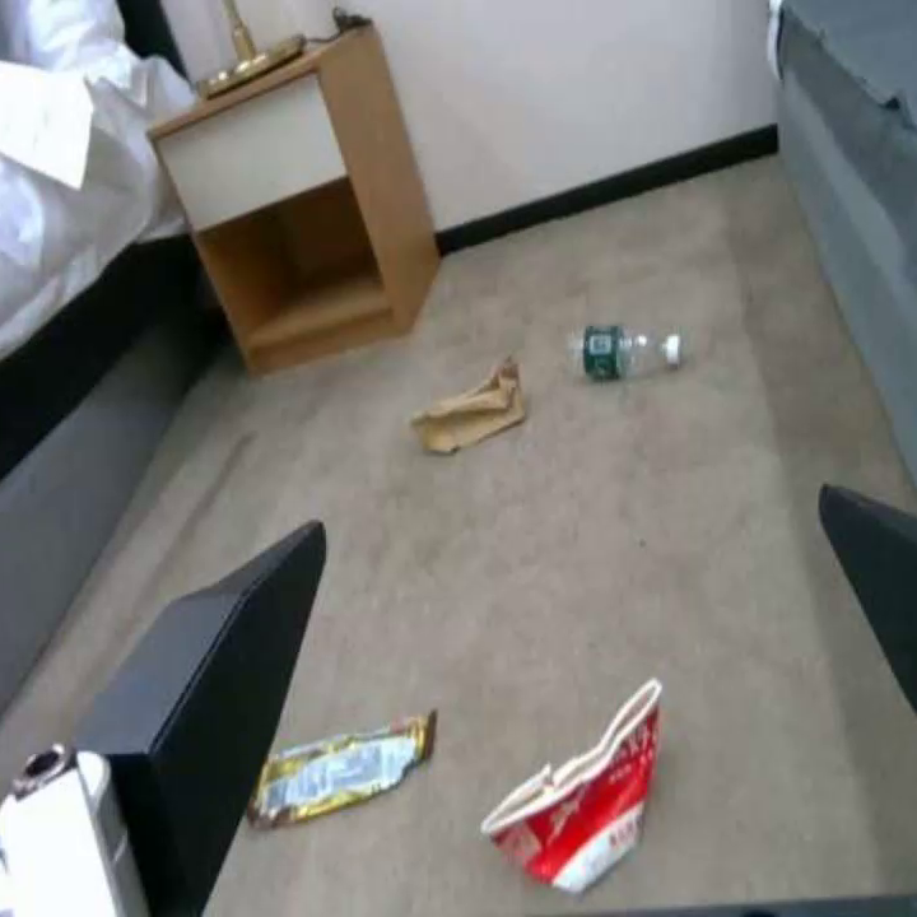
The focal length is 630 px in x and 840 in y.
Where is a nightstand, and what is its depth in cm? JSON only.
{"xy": [293, 170], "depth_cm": 119.9}
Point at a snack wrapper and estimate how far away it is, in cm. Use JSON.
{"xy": [564, 825], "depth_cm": 52.1}
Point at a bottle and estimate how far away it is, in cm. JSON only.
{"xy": [611, 352], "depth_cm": 96.0}
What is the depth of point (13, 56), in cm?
119.7
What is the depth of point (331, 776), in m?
0.649
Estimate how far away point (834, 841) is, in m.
0.476
